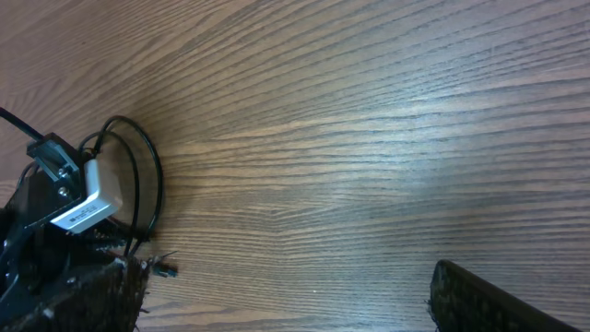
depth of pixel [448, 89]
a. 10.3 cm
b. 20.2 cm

b.

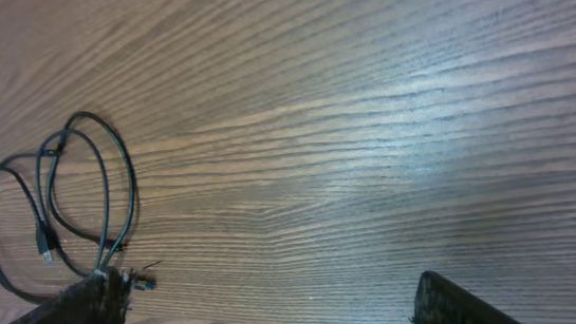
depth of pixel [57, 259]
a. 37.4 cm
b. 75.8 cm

a.

